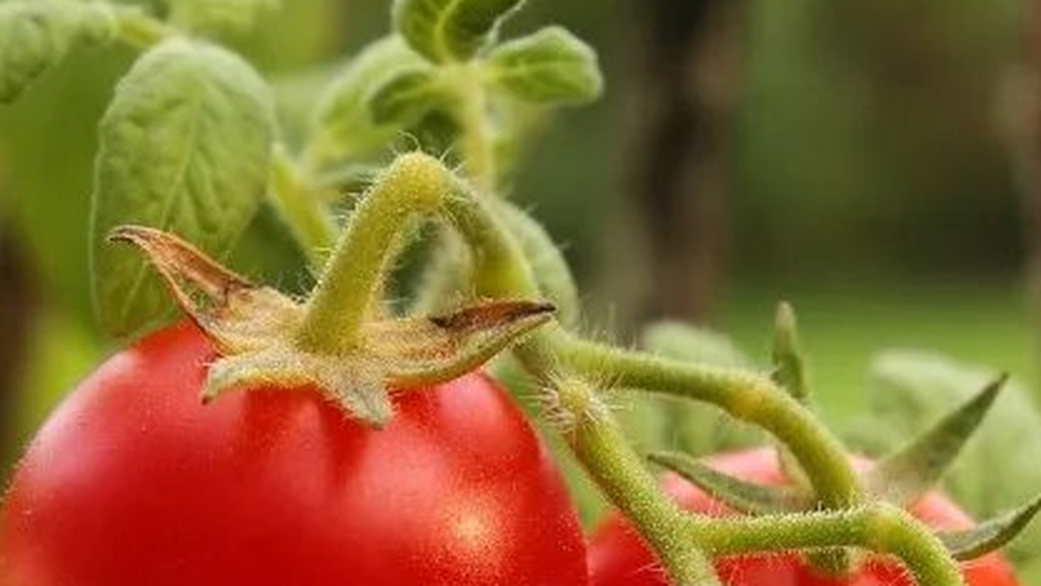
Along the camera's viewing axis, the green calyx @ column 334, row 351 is 289 millimetres out.
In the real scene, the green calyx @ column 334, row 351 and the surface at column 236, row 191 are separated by 21 millimetres, point to point.
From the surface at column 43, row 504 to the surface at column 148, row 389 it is 12 millimetres.
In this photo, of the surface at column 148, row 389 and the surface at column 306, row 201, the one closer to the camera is the surface at column 148, row 389.
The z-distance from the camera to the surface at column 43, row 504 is 293 millimetres.
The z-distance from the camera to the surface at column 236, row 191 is 303 millimetres.
